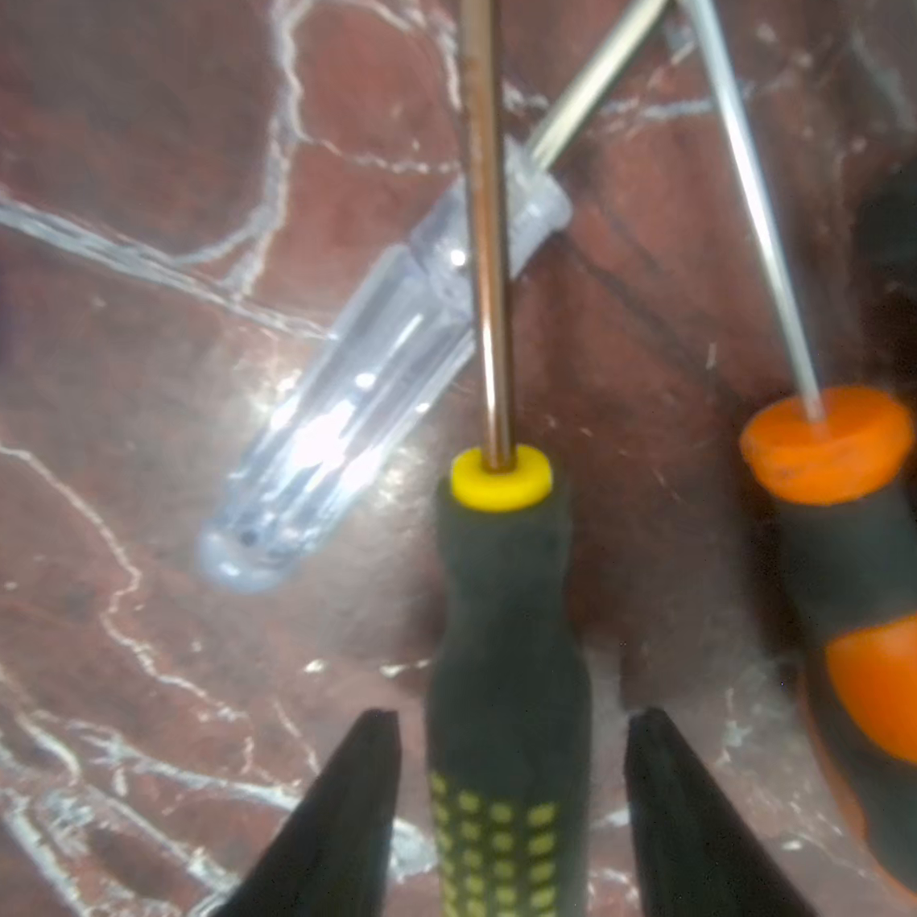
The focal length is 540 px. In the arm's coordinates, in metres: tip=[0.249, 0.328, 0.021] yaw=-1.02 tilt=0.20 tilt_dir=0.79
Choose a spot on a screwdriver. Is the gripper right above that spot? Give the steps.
Screwdriver: pixel (911, 744)
Spot straight below the gripper: (513, 737)
Gap right in the image: about 0.054 m
Gap up in the image: about 0.017 m
Image right, in the arm's axes = (cos(yaw), sin(yaw)) = (cos(-1.02), sin(-1.02)) = (0.523, -0.852)
Image up, in the arm's axes = (-sin(yaw), cos(yaw)) = (0.852, 0.523)
Move = gap right * image right + gap up * image up = 0.054 * (0.523, -0.852) + 0.017 * (0.852, 0.523) = (0.043, -0.037) m
Goal = tip + move = (0.249, 0.328) + (0.043, -0.037) = (0.292, 0.291) m
Length of the move = sqrt(0.043^2 + (-0.037)^2) = 0.057 m
Lined up (within 0.02 m)? 0.057 >= 0.02, so no
